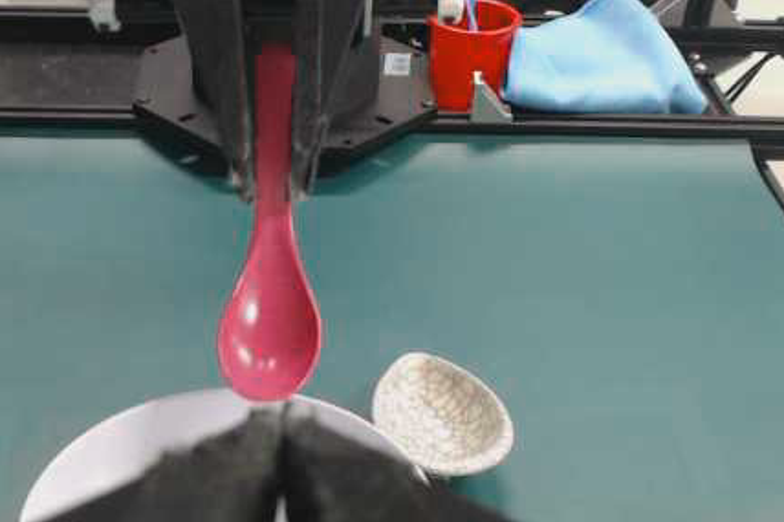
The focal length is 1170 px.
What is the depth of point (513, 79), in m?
0.76
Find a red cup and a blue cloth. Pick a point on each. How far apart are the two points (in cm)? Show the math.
Red cup: at (473, 52), depth ≈ 74.7 cm
Blue cloth: at (609, 55), depth ≈ 78.3 cm
Difference across the image ≈ 9.8 cm
Depth difference = 78.3 - 74.7 = 3.6 cm
Total distance = sqrt(difference across the image^2 + depth difference^2) = sqrt(9.8^2 + 3.6^2) = 10.4 cm
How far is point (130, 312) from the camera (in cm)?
59.1
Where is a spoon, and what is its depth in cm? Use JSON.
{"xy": [270, 325], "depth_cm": 33.2}
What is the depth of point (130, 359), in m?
0.56
